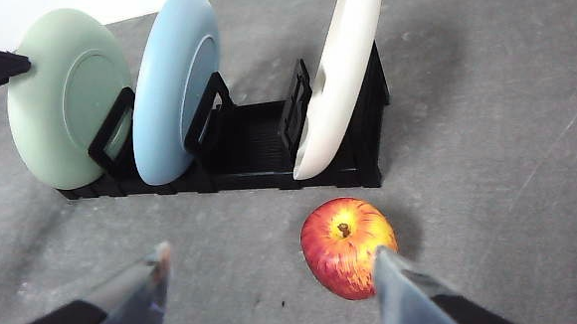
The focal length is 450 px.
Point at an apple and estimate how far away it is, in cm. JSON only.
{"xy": [341, 234], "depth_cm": 32.9}
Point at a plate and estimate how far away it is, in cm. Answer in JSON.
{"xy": [180, 59], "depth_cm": 37.2}
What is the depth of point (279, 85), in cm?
56.1
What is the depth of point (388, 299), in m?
0.118
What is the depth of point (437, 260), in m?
0.352
